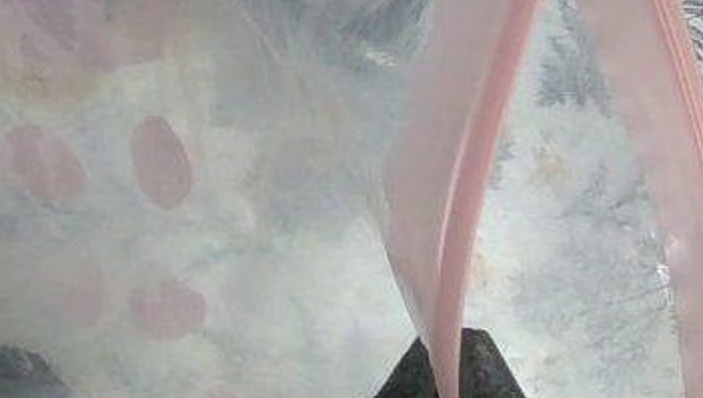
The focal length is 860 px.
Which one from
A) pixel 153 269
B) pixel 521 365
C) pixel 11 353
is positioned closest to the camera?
pixel 11 353

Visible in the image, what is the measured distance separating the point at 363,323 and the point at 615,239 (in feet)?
0.426

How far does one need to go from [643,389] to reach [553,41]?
0.170m

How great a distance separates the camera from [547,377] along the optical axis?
37.9cm

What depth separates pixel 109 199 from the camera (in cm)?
33.3

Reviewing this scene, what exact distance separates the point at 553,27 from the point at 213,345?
20.8cm

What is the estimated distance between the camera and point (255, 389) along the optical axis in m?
0.341

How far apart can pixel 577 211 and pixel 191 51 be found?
182 mm

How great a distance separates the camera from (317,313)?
1.151ft

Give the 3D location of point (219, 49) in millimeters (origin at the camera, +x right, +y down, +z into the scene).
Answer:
(-50, -58, 349)

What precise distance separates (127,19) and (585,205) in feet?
0.692

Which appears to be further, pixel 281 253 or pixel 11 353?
pixel 281 253

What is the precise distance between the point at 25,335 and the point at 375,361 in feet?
0.431

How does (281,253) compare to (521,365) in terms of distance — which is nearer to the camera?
(281,253)

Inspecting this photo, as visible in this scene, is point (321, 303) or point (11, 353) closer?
point (11, 353)

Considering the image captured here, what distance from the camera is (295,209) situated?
35.2 centimetres

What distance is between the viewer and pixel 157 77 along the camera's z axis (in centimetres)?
34.1

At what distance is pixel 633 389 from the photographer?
39.1cm

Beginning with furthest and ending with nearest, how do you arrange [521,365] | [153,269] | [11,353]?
[521,365] → [153,269] → [11,353]

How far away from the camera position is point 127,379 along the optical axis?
1.077ft

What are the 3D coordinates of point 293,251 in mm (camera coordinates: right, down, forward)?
(-22, 21, 350)

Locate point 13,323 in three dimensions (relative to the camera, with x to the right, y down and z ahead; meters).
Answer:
(-0.118, 0.044, 0.319)

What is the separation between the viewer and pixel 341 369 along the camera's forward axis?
0.352 metres
